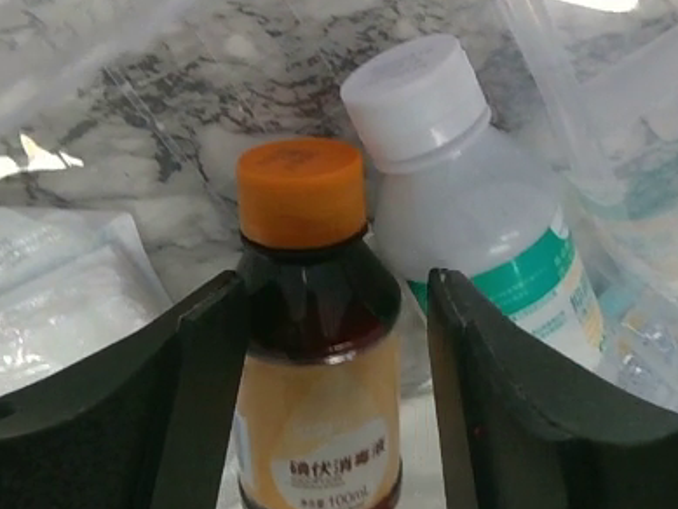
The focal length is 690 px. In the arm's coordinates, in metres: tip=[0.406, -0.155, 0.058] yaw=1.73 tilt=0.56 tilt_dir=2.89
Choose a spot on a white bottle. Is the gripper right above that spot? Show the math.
White bottle: at (476, 210)
Going straight down, the gripper lands at: (335, 284)
Gap right in the image ≈ 0.030 m
Gap up in the image ≈ 0.015 m
Image right, in the arm's axes = (cos(yaw), sin(yaw)) = (cos(1.73), sin(1.73)) = (-0.159, 0.987)
Image up, in the arm's axes = (-sin(yaw), cos(yaw)) = (-0.987, -0.159)
Move = gap right × image right + gap up × image up = 0.030 × (-0.159, 0.987) + 0.015 × (-0.987, -0.159) = (-0.020, 0.027) m
Goal = tip + move = (0.406, -0.155) + (-0.020, 0.027) = (0.386, -0.128) m
Length of the move = √((-0.020)² + 0.027²) = 0.034 m
Lined up (within 0.02 m)? 0.034 ≥ 0.02, so no
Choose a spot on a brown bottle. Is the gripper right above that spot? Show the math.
Brown bottle: at (319, 382)
Going straight down, the gripper lands at: (335, 284)
Gap right in the image ≈ -0.006 m
Gap up in the image ≈ -0.019 m
Image right, in the arm's axes = (cos(yaw), sin(yaw)) = (cos(1.73), sin(1.73)) = (-0.159, 0.987)
Image up, in the arm's axes = (-sin(yaw), cos(yaw)) = (-0.987, -0.159)
Move = gap right × image right + gap up × image up = -0.006 × (-0.159, 0.987) + (-0.019) × (-0.987, -0.159) = (0.020, -0.003) m
Goal = tip + move = (0.406, -0.155) + (0.020, -0.003) = (0.426, -0.158) m
Length of the move = √(0.020² + (-0.003)²) = 0.02022 m
Lined up (within 0.02 m)? 0.02022 ≥ 0.02, so no
